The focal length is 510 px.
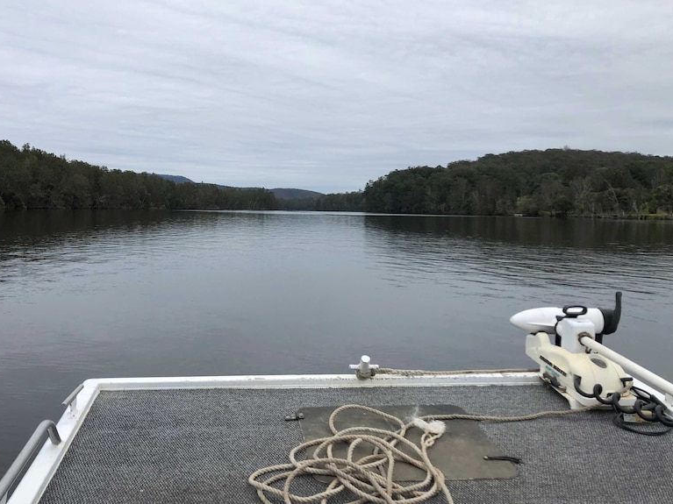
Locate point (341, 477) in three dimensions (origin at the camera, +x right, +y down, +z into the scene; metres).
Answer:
(0.03, 1.26, 2.86)

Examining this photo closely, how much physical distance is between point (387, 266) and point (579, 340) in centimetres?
1722

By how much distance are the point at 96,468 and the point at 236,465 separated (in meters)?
0.82

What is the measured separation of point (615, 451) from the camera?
3.41 m

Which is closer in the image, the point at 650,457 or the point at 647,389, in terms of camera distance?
the point at 650,457

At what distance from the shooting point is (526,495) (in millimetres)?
2885

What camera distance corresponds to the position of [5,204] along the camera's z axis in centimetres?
7797

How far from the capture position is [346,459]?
3.05 m

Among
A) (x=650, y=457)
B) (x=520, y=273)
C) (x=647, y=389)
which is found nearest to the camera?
(x=650, y=457)

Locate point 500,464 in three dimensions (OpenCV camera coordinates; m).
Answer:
(1.02, 1.32, 3.19)

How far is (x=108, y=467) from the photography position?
3006mm

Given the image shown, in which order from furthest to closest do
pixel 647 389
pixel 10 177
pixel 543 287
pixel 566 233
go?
pixel 10 177, pixel 566 233, pixel 543 287, pixel 647 389

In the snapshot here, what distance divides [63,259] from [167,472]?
66.2ft

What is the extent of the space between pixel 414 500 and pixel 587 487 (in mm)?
1077

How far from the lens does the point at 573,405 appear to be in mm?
4092

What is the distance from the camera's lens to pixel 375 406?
4002 mm

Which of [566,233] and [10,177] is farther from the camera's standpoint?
[10,177]

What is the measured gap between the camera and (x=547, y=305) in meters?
13.6

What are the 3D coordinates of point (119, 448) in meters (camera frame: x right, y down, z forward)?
(-1.39, 1.26, 3.23)

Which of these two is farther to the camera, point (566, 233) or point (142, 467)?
point (566, 233)

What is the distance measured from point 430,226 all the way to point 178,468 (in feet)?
189

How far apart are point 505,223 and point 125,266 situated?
206 feet

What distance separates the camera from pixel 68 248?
24505 millimetres
